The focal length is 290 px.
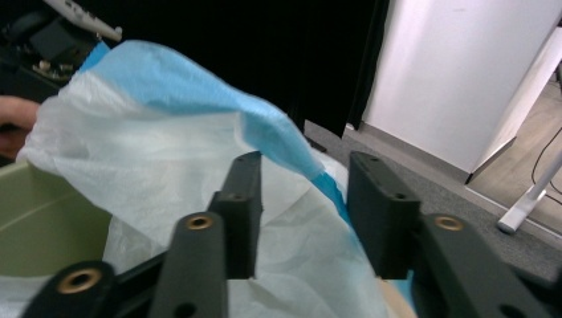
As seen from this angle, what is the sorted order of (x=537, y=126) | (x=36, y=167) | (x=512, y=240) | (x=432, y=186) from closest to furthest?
(x=36, y=167)
(x=512, y=240)
(x=432, y=186)
(x=537, y=126)

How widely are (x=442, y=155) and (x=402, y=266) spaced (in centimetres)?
184.1

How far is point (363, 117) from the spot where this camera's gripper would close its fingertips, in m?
1.955

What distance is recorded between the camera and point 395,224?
0.242 ft

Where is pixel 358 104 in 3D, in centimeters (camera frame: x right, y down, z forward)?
(51.5, -36.0, 190.0)

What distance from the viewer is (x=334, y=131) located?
1.589 meters

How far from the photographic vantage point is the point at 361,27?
1.284 meters

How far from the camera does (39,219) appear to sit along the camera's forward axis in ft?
0.598

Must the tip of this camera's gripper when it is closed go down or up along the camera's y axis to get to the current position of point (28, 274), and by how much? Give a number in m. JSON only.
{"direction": "down", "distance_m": 0.069}

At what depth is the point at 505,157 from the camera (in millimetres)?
1869

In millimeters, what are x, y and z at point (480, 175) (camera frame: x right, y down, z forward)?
(1168, 100, 1670)

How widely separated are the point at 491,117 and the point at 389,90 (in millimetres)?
555

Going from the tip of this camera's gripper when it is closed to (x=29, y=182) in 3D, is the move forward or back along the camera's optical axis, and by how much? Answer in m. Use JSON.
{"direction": "forward", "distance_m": 0.060}

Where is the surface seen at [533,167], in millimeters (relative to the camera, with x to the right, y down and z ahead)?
(1573, 57, 1777)

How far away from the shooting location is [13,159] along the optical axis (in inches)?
9.63

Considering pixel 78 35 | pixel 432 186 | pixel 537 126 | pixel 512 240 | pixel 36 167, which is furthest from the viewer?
pixel 537 126

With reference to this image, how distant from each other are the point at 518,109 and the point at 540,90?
29.4 cm

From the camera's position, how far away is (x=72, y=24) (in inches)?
8.42

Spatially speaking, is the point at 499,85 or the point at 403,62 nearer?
the point at 499,85

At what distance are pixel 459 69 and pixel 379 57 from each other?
17.44 inches

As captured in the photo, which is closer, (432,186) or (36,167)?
(36,167)

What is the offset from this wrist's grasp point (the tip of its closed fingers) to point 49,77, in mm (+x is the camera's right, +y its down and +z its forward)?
(-182, -67, 102)

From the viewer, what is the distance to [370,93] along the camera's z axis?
1865mm

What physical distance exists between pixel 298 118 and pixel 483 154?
1012mm

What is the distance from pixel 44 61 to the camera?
0.213m

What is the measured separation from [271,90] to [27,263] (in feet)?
4.604

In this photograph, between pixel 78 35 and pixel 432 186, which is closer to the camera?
pixel 78 35
